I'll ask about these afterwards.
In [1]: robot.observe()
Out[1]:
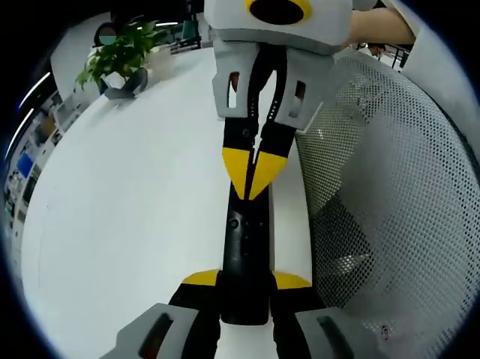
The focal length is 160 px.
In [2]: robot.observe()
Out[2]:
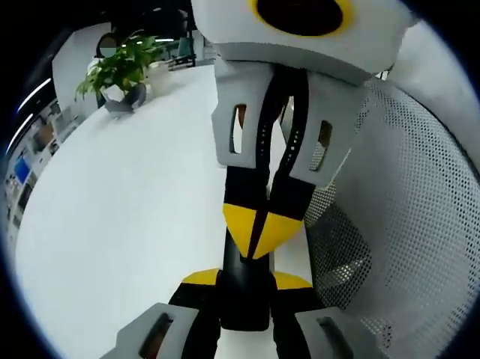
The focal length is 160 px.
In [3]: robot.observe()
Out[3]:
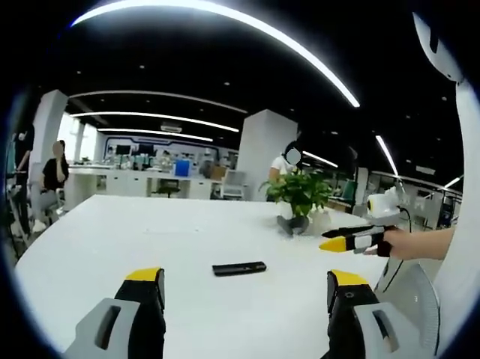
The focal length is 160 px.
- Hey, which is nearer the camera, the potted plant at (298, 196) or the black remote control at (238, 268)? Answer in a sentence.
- Looking at the potted plant at (298, 196) and the black remote control at (238, 268), the camera sits closer to the black remote control.
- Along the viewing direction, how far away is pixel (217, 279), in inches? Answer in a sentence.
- From where the picture was taken, pixel (217, 279) is about 13.6in away.
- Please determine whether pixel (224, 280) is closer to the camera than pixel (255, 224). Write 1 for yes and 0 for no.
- 1
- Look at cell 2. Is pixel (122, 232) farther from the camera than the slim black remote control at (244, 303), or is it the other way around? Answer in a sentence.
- Given pixel (122, 232) and the slim black remote control at (244, 303), the farther one from the lens is pixel (122, 232).
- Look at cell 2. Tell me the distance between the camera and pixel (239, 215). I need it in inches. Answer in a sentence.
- As far as I can tell, pixel (239, 215) is 4.3in from the camera.
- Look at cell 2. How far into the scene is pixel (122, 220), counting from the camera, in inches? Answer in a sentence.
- From where the picture was taken, pixel (122, 220) is about 6.1in away.
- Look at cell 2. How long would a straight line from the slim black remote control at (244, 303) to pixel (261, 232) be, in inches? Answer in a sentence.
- The direct distance between the slim black remote control at (244, 303) and pixel (261, 232) works out to 2.2in.
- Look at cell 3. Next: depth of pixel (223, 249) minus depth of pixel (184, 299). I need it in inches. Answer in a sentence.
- Pixel (223, 249) is more remote from the camera than pixel (184, 299) by 9.9in.
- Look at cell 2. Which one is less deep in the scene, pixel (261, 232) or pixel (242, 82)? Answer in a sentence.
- Between pixel (261, 232) and pixel (242, 82), the one more in the foreground is pixel (242, 82).
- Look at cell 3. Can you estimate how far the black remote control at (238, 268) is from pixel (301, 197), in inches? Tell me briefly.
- Straight-line distance, pixel (301, 197) to the black remote control at (238, 268): 20.1in.
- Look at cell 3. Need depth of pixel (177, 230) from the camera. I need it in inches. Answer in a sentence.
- Along the camera's viewing axis, pixel (177, 230) is 22.6in out.
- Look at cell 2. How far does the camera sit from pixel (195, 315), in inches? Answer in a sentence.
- The distance from the camera to pixel (195, 315) is 2.1in.
